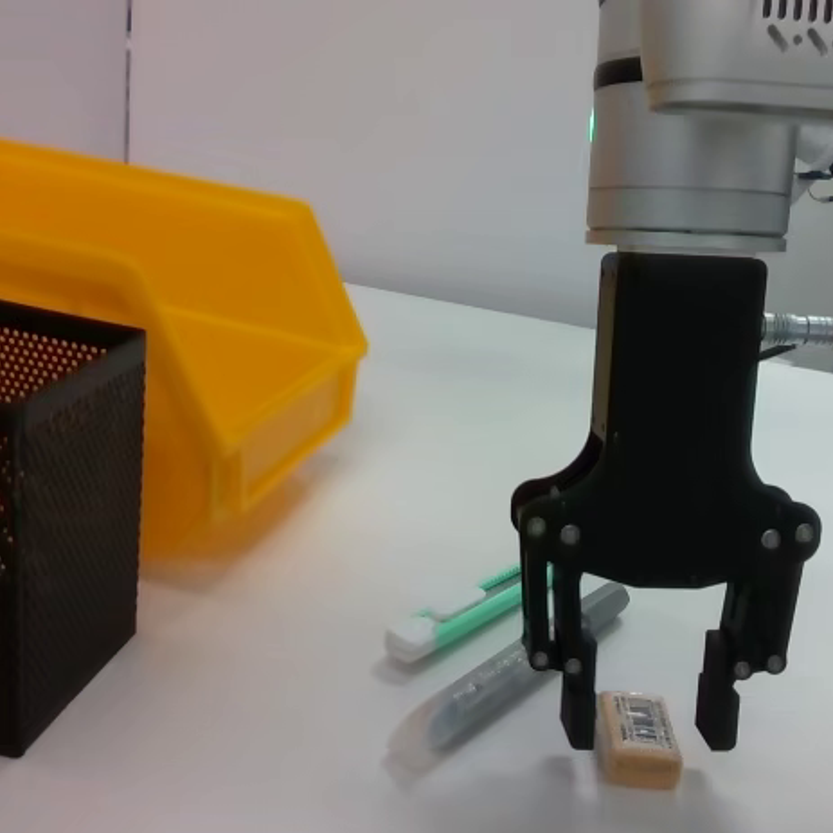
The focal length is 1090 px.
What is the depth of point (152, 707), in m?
0.342
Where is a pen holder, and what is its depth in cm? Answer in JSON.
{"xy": [0, 481], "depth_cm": 28.0}
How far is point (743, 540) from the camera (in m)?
0.286
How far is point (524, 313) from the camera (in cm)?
84.8
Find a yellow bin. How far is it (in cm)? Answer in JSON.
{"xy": [220, 270], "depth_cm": 49.9}
